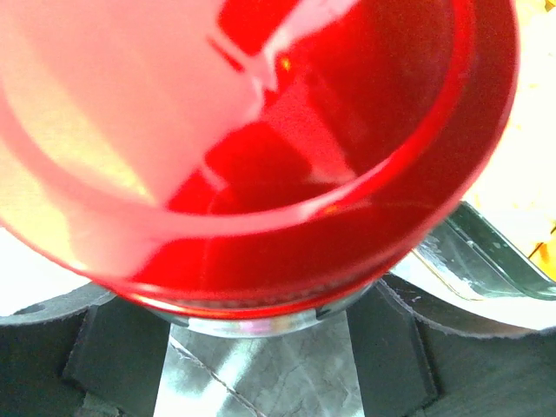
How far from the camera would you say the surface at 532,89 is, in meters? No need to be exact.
About 0.18 m.
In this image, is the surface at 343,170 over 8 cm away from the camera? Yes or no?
No.
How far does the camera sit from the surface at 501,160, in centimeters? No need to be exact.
About 16 cm.
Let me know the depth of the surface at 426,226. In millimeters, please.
About 36 mm.
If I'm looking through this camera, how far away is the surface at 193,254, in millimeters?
About 34 mm.
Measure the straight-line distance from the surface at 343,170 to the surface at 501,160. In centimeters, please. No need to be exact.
About 16 cm.
